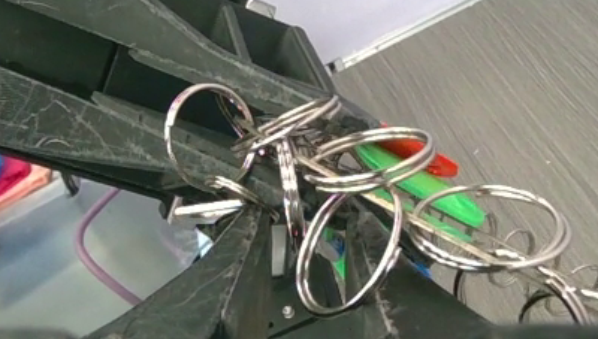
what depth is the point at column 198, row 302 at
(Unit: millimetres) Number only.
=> 90
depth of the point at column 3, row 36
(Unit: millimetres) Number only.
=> 174
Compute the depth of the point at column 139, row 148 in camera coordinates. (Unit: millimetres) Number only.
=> 154
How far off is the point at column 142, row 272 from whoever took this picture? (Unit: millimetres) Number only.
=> 698
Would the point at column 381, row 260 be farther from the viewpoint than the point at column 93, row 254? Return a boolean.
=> false
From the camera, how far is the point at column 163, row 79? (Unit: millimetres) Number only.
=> 182
